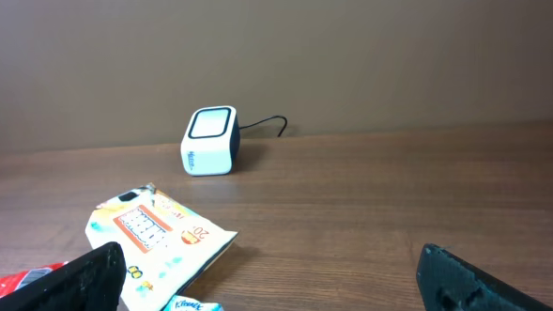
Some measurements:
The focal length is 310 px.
(1) how far r the fingers from the snack packet at (171, 241)
Use a full sentence.
Solution: From the end effector fingertips to the snack packet at (171, 241) it is 284 millimeters.
